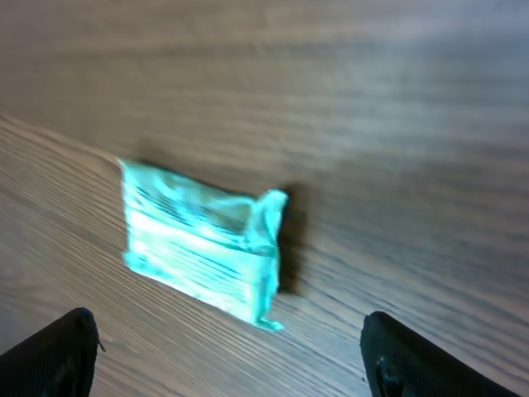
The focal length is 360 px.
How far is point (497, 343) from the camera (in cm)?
16.0
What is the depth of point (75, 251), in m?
0.313
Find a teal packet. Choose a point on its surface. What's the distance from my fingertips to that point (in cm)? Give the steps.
Where the fingertips would meet: at (232, 328), depth ~ 9.5 cm
Teal packet: at (203, 245), depth ~ 20.1 cm
Ahead = object depth - fingertip depth = 20.1 - 9.5 = 10.6 cm
Right of the fingertips ~ -1.6 cm
Down from the fingertips ~ -0.8 cm
Straight-line distance = sqrt(ahead**2 + right**2 + down**2) = sqrt(10.6**2 + (-1.6)**2 + (-0.8)**2) = 10.7 cm
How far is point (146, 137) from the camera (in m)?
0.240
